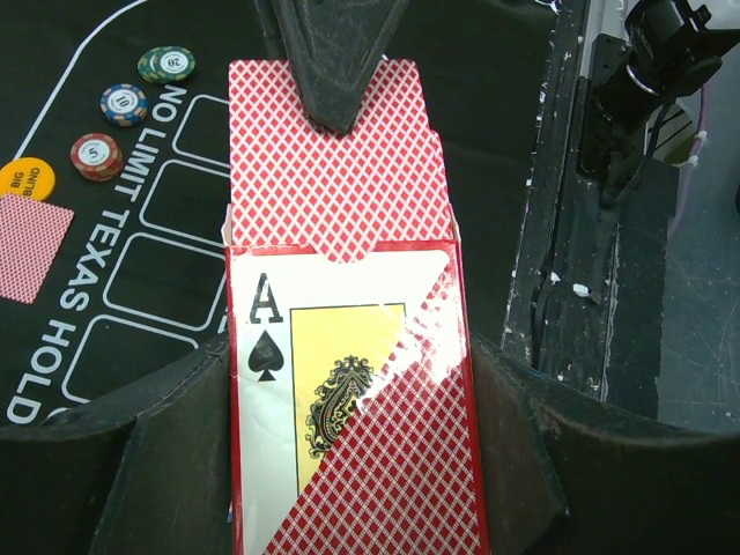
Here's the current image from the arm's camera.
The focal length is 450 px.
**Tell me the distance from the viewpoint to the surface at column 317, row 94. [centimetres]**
13.0

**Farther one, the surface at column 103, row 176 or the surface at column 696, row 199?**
surface at column 696, row 199

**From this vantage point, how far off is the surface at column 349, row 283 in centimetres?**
12.3

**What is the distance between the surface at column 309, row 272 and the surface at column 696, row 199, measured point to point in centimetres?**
54.2

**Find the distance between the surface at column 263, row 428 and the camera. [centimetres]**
6.9

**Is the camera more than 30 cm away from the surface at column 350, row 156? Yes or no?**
No

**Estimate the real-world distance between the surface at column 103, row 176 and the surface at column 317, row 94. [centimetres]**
36.0

